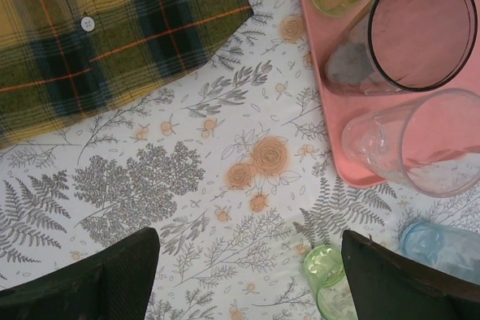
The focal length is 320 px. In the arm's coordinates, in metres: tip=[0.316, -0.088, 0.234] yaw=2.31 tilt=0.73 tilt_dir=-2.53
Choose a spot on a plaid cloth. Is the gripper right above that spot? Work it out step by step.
Plaid cloth: at (95, 57)
Where the gripper would land: (228, 182)
Error right in the image ~ -0.129 m
Error up in the image ~ 0.127 m
Image right, in the arm's axes = (cos(yaw), sin(yaw)) = (cos(2.31), sin(2.31)) = (-0.674, 0.739)
Image up, in the arm's axes = (-sin(yaw), cos(yaw)) = (-0.739, -0.674)
Move = error right * image right + error up * image up = -0.129 * (-0.674, 0.739) + 0.127 * (-0.739, -0.674) = (-0.007, -0.181) m
Target = tip + move = (0.316, -0.088) + (-0.007, -0.181) = (0.309, -0.269) m
Distance to move = sqrt((-0.007)**2 + (-0.181)**2) = 0.181 m
Lined up (within 0.02 m)? 0.181 >= 0.02, so no
